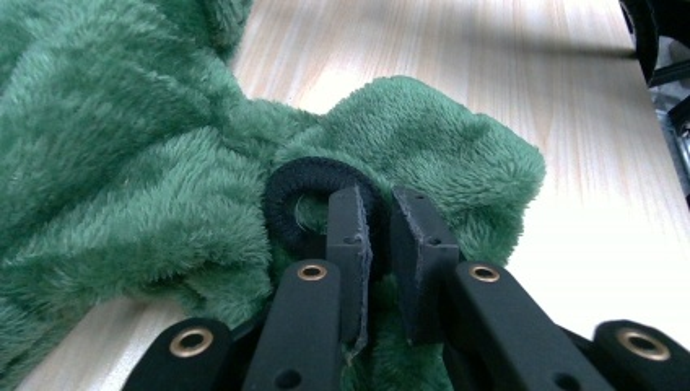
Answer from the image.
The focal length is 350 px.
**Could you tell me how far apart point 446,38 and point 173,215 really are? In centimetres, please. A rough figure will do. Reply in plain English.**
Straight-line distance, point 446,38 to point 173,215: 18 centimetres.

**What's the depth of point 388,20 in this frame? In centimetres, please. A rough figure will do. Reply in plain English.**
The distance between the lens and point 388,20 is 21 centimetres.

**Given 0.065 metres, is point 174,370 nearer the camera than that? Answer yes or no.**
yes

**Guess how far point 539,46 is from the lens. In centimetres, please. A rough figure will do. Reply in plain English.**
Point 539,46 sits 21 centimetres from the camera.

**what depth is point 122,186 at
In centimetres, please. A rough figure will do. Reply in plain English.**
Looking through the camera, point 122,186 is about 10 centimetres away.

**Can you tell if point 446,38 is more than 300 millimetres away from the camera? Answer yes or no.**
no

